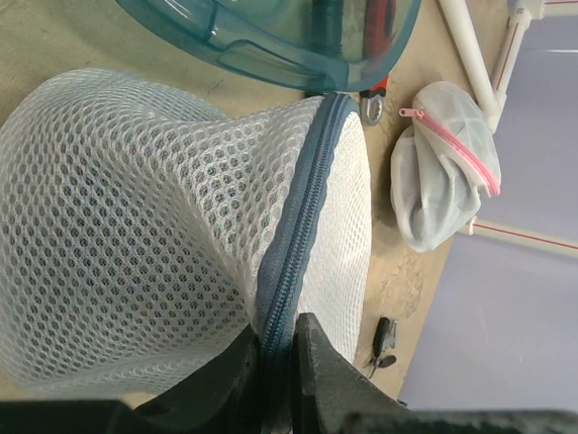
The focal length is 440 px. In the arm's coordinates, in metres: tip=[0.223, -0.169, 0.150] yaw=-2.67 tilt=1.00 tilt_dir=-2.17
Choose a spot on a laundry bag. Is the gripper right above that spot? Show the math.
Laundry bag: pixel (446, 171)
Where the gripper would land: (70, 227)
Offset right in the image ≈ 0.338 m
Offset up in the image ≈ -0.025 m, after correcting for the viewing angle (in raw pixels, the point is above the landing spot)
Image right, in the arm's axes = (cos(yaw), sin(yaw)) = (cos(-2.67), sin(-2.67)) = (-0.891, -0.454)
Image up, in the arm's axes = (-sin(yaw), cos(yaw)) = (0.454, -0.891)
Move = offset right × image right + offset up × image up = 0.338 × (-0.891, -0.454) + (-0.025) × (0.454, -0.891) = (-0.313, -0.131) m
New position = tip + move = (0.223, -0.169) + (-0.313, -0.131) = (-0.090, -0.300) m
Length of the move = √((-0.313)² + (-0.131)²) = 0.339 m
Lined up (within 0.02 m)? 0.339 ≥ 0.02, so no
